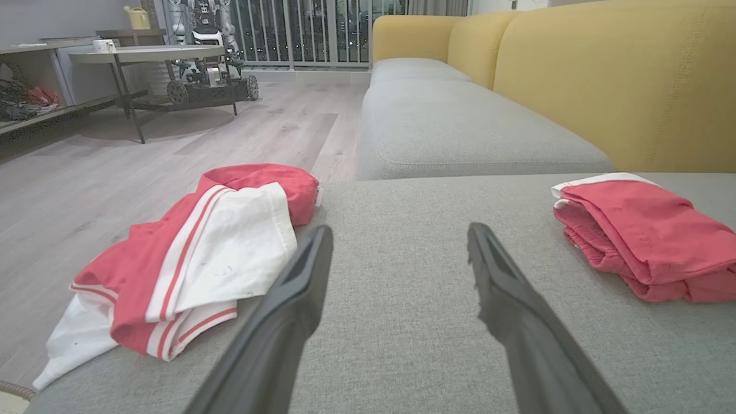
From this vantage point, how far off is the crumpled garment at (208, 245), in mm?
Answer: approx. 308 millimetres
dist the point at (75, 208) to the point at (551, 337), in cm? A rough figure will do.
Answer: approx. 170 centimetres
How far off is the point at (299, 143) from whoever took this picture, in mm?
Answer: approx. 1968 millimetres
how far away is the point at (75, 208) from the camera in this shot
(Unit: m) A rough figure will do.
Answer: approx. 1.34 metres
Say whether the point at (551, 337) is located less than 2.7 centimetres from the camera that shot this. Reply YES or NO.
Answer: NO
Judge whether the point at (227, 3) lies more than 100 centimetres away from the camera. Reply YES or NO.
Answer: YES
